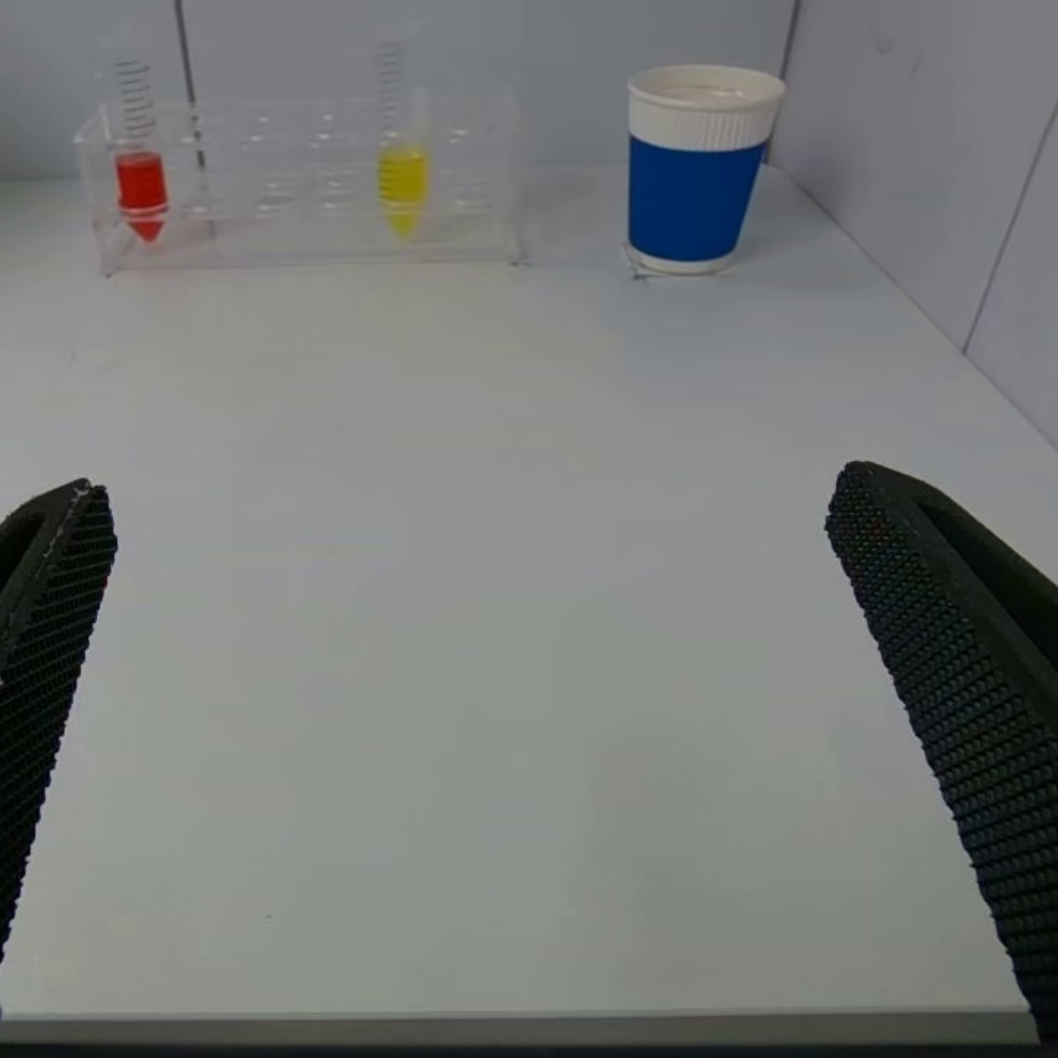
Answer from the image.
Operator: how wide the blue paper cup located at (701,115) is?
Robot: Somewhere near 6 cm.
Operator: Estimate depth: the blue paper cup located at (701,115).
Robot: 46 cm or so.
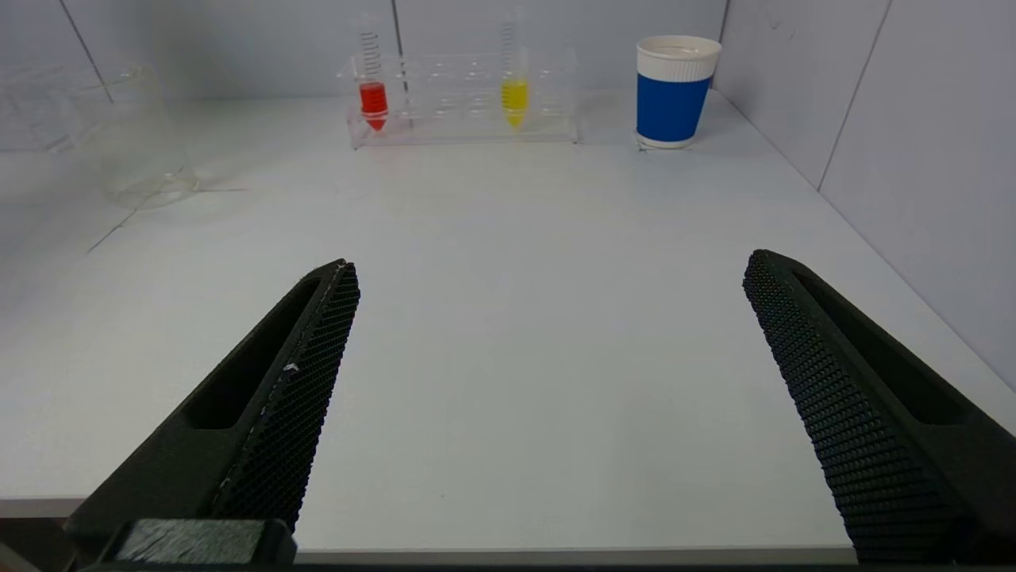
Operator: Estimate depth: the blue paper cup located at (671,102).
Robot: 48 cm or so.
